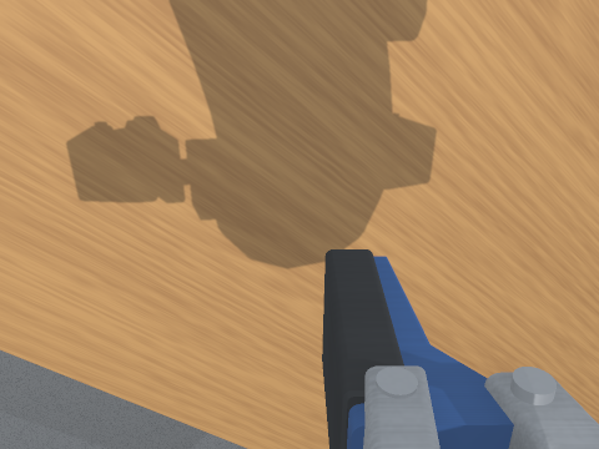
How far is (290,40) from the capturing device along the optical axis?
0.232 metres

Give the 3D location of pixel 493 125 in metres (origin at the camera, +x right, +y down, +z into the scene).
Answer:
(0.094, -0.048, 0.274)

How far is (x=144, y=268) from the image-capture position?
27.4 centimetres

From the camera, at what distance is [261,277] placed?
0.960 ft

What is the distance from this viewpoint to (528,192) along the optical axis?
0.987 ft

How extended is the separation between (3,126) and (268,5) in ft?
0.385

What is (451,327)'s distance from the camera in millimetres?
343

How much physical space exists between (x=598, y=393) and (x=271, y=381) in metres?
0.248

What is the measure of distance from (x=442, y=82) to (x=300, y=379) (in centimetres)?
18.9

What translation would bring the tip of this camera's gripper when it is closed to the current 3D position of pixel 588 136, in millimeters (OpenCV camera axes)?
(178, -60, 192)

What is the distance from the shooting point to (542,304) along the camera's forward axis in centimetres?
34.9

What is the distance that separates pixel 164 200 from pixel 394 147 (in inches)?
4.38

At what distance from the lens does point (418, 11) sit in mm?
237

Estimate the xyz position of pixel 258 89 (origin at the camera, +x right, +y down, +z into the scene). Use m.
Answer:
(-0.017, -0.058, 0.240)

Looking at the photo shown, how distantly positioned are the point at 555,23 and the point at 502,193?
8.7 centimetres

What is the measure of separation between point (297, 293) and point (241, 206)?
2.51 inches

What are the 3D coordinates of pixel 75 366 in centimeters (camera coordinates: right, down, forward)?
(-11.9, 7.5, 29.7)

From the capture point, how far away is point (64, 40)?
21.4 centimetres

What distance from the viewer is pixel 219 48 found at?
227 millimetres
